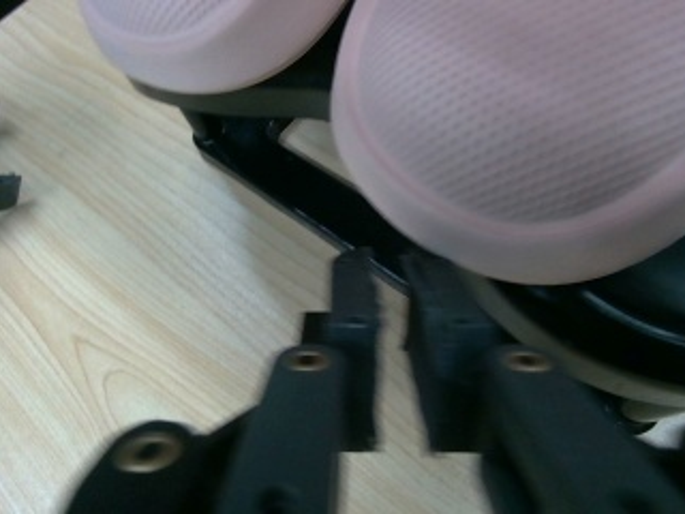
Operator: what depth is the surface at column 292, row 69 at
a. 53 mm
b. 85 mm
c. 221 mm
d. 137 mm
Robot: d
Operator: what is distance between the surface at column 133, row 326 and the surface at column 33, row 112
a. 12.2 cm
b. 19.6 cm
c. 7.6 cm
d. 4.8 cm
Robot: b
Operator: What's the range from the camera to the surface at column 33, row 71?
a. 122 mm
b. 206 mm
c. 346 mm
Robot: c
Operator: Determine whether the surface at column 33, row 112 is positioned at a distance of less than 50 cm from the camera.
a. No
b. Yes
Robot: b
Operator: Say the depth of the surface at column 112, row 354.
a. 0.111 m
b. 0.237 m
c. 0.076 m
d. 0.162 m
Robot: b
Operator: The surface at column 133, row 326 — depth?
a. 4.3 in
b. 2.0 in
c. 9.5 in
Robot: c
